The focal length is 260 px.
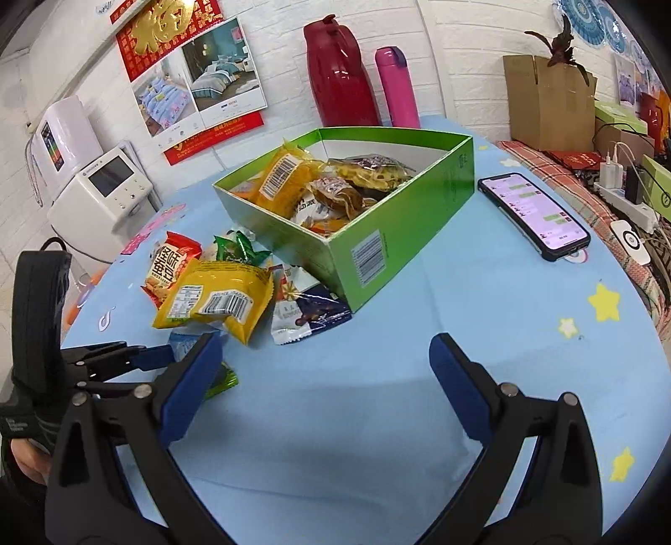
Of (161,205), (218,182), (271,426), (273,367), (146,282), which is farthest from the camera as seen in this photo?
(161,205)

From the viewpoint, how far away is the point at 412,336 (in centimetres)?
16.0

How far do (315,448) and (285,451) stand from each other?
1.9 cm

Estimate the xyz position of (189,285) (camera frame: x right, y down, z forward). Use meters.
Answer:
(-0.124, 0.020, 0.216)

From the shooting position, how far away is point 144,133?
23.93 inches

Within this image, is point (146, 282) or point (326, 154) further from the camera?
point (326, 154)

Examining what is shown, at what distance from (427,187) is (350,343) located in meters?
0.13

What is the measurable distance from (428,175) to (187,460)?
284 millimetres

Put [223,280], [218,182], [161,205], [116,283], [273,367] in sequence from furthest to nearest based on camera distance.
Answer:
1. [161,205]
2. [116,283]
3. [218,182]
4. [223,280]
5. [273,367]

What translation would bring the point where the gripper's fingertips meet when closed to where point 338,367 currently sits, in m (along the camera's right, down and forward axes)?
(0.009, 0.031, 0.031)

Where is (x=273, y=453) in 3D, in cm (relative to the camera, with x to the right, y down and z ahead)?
(-3.1, 11.6, 12.5)

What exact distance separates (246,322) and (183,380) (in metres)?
0.11

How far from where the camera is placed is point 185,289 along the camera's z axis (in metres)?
0.21

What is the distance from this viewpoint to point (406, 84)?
40.9 centimetres

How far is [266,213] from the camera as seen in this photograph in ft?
0.66

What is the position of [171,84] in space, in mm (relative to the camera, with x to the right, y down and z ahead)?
(-429, -507, 497)

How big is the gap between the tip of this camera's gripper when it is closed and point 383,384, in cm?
5.3

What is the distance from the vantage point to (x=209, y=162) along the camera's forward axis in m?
0.69

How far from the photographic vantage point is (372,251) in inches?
6.80

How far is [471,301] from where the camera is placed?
162 millimetres

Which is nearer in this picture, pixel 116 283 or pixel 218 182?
pixel 218 182

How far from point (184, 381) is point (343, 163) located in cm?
25.3

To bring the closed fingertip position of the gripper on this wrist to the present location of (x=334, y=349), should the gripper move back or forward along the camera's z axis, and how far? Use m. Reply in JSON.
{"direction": "forward", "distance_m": 0.043}

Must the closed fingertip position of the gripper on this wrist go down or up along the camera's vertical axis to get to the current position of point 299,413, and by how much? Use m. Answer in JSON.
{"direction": "down", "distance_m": 0.058}

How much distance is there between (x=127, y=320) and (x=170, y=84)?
644 millimetres

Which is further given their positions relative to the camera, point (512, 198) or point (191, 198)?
point (191, 198)

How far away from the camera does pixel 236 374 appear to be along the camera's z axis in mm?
177
